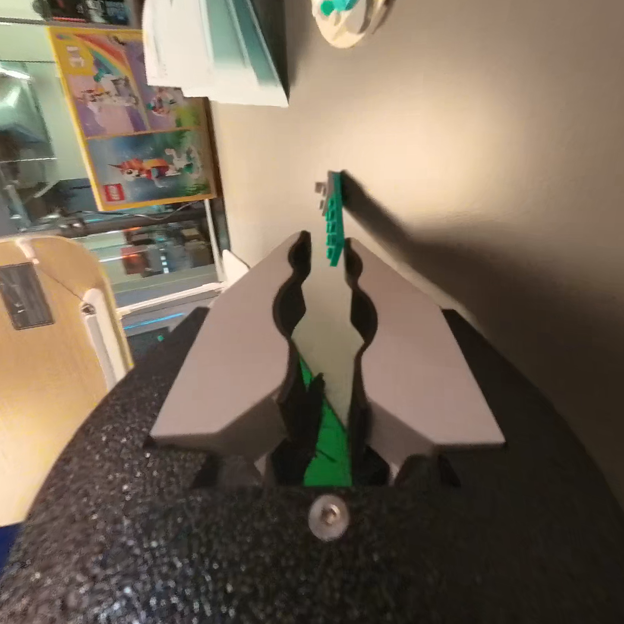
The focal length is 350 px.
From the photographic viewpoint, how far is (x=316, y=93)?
0.16m

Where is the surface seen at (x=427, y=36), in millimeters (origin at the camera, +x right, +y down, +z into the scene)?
(35, -84, 96)

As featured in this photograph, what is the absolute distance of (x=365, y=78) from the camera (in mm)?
126

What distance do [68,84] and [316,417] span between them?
16.90 inches

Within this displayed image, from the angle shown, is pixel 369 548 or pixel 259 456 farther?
pixel 259 456

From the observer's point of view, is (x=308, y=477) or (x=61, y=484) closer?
(x=61, y=484)

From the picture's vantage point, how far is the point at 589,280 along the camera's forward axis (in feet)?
0.25

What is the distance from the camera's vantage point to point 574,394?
0.291 ft

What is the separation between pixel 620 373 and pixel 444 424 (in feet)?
0.15

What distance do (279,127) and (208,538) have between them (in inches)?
8.89

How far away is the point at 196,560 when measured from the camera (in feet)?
0.16

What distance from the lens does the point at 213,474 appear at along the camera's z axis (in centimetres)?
6.6

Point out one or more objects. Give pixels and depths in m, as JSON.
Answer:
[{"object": "grey worktop", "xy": [539, 176], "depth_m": 0.079}]

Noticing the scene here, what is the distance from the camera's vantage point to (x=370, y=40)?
11.8 centimetres

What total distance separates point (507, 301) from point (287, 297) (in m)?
0.06

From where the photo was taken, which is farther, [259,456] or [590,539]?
[259,456]

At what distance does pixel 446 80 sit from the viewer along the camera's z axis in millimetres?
95

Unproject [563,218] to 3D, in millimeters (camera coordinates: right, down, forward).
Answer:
(60, -22, 78)
